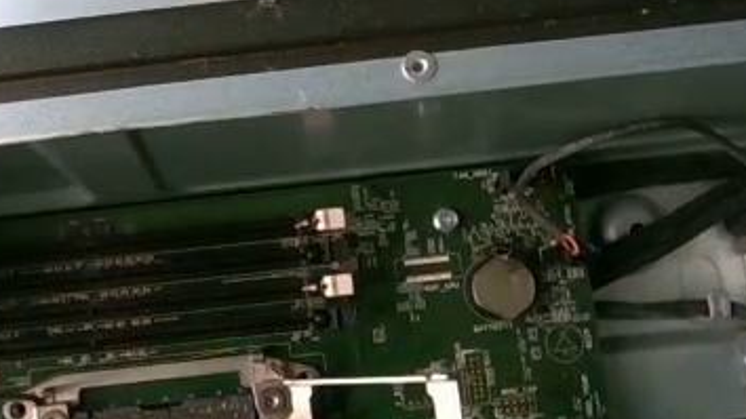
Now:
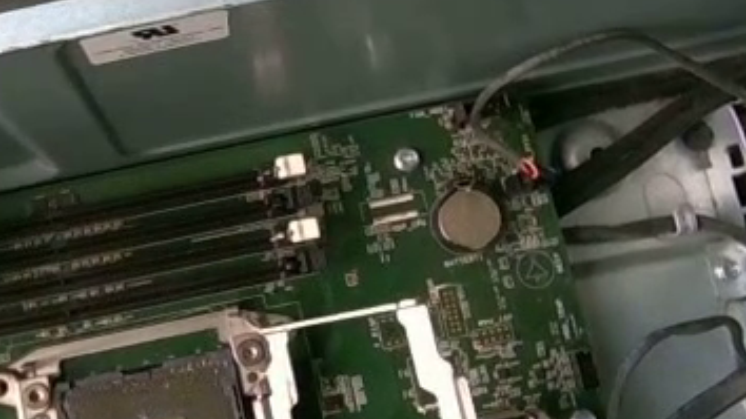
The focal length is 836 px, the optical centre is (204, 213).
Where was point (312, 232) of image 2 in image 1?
[346, 289]
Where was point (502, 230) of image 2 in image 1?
[535, 301]
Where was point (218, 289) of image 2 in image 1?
[244, 333]
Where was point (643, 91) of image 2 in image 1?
[690, 171]
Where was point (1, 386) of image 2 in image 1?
[19, 409]
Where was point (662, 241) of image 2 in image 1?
[694, 323]
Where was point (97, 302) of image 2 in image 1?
[123, 334]
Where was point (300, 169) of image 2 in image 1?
[339, 223]
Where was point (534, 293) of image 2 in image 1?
[560, 367]
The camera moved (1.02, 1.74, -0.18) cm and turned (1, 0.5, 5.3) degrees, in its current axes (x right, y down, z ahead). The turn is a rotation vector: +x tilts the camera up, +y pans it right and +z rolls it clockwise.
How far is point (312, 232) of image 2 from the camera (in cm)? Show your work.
In image 1: (346, 289)
Lens distortion: small
Corrected for the turn = (346, 289) rotated by (-1, -0.5, -5.3) degrees = (346, 290)
Shift in y = 290 - 232 = 58 px
Pixels from centre = 290 - 213 = 77 px
Depth = (focal length × move down - pixels from centre × move ahead) / shift = (836 × 1.74 - 77 × (-0.18)) / 58 = (1454.64 - (-13.86)) / 58 = 1468.5 / 58 = 25.3 cm
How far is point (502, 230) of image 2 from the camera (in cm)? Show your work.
In image 1: (535, 301)
Lens distortion: small
Corrected for the turn = (535, 301) rotated by (-1, -0.5, -5.3) degrees = (535, 285)
Shift in y = 285 - 230 = 55 px
Pixels from centre = 285 - 213 = 72 px
Depth = (focal length × move down - pixels from centre × move ahead) / shift = (836 × 1.74 - 72 × (-0.18)) / 55 = (1454.64 - (-12.96)) / 55 = 1467.6 / 55 = 26.7 cm
